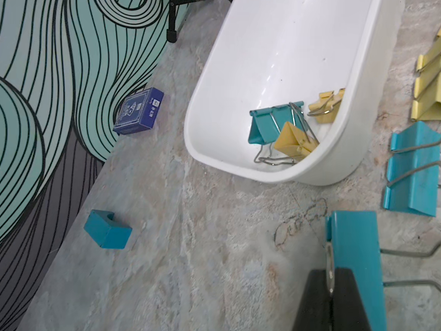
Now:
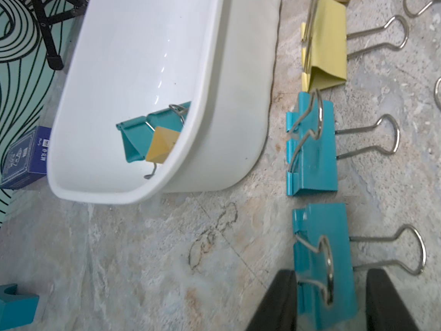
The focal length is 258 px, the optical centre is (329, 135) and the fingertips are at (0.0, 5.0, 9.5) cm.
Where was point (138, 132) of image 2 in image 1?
[264, 120]
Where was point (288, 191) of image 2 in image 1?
[383, 204]
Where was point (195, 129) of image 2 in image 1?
[337, 137]
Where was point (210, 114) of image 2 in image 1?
[345, 126]
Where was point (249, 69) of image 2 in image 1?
[372, 89]
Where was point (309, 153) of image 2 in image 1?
[420, 178]
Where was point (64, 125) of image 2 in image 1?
[203, 98]
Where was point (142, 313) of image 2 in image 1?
[224, 270]
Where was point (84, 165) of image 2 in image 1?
[210, 135]
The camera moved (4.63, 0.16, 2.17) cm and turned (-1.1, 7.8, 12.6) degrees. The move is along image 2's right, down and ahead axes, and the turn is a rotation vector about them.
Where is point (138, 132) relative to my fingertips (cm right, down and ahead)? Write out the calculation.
Match in image 1: (264, 120)
Lens distortion: small
With the camera's turn undone = (264, 120) rotated by (1.1, -7.8, -12.6) degrees = (223, 133)
Parallax in x = 223 - 138 = 85 px
Pixels from centre = 223 - 329 = -106 px
Depth = (focal length * move right - pixels from centre * move ahead) / parallax = (258 * 4.63 - (-106) * 2.17) / 85 = (1194.54 - (-230.02)) / 85 = 1424.56 / 85 = 16.8 cm
Right of the camera = (x - centre x) * depth / focal length = (138 - 329) * 16.8 / 258 = -12.4 cm
Down from the camera = (y - centre y) * depth / focal length = (132 - 135) * 16.8 / 258 = -0.2 cm
Offset = (right, down, depth) - fingertips = (-12.4, -0.2, 16.8) - (0.0, 5.0, 9.5) = (-12.4, -5.2, 7.3) cm
Between the fingers? no
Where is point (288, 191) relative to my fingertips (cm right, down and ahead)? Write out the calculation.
Match in image 1: (383, 204)
Lens distortion: small
With the camera's turn undone = (383, 204) rotated by (1.1, -7.8, -12.6) degrees = (360, 188)
Parallax in x = 360 - 288 = 72 px
Pixels from centre = 360 - 329 = 31 px
Depth = (focal length * move right - pixels from centre * move ahead) / parallax = (258 * 4.63 - 31 * 2.17) / 72 = (1194.54 - 67.27) / 72 = 1127.27 / 72 = 15.7 cm
Right of the camera ≈ -2.5 cm
Down from the camera ≈ 3.1 cm
Offset = (right, down, depth) - fingertips = (-2.5, 3.1, 15.7) - (0.0, 5.0, 9.5) = (-2.5, -1.9, 6.2) cm
Between the fingers? no
